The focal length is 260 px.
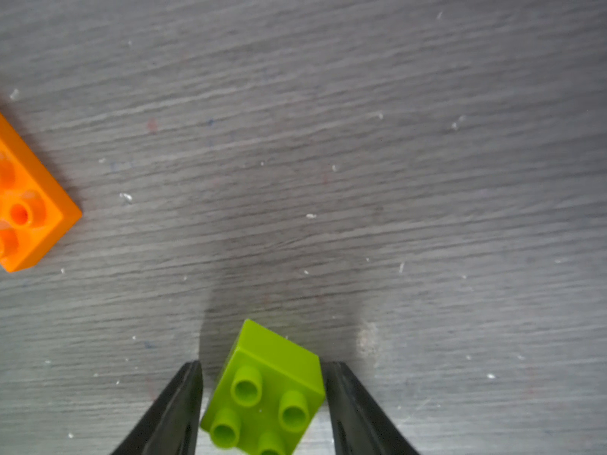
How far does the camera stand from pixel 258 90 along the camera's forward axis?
8.4cm

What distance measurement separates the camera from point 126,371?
9.6cm

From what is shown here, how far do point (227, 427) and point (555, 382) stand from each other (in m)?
0.115

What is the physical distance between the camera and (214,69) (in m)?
0.082

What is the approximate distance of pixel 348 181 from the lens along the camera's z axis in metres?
0.089

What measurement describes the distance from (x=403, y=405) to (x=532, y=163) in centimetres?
8.8

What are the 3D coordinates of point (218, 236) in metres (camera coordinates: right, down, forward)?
(-0.031, 0.003, 0.090)

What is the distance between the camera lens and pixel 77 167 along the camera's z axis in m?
0.084

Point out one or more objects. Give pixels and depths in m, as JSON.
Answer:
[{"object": "lime green square brick", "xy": [264, 394], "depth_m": 0.082}]

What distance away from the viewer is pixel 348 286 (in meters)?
0.094

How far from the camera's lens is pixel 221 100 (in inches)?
3.30

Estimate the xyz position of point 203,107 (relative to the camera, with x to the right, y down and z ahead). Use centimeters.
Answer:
(-3.4, -3.8, 8.4)

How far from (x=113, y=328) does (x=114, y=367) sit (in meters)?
0.016

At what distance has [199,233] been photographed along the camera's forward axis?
0.090m

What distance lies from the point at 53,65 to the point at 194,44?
2.02 inches
